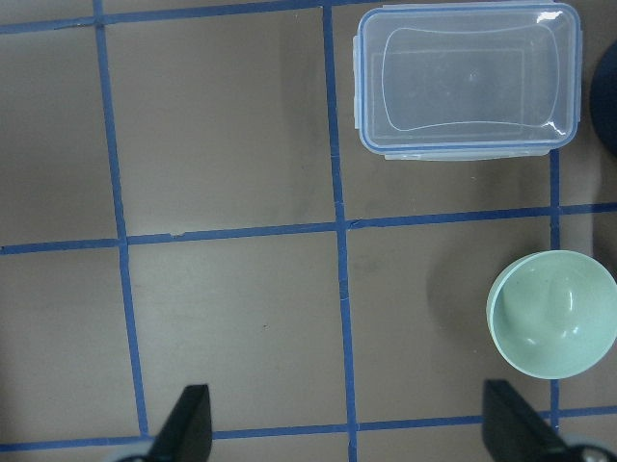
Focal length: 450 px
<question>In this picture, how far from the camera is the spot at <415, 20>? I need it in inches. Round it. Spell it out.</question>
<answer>Sixteen inches</answer>
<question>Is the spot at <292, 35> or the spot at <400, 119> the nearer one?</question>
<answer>The spot at <400, 119></answer>
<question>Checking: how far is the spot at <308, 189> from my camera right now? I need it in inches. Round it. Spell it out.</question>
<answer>Twenty inches</answer>
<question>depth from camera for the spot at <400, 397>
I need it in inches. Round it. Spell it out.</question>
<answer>Twenty-one inches</answer>
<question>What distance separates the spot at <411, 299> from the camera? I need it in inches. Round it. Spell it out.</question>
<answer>Twenty inches</answer>
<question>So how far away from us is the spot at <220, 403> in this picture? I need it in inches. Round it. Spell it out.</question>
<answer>Twenty-one inches</answer>
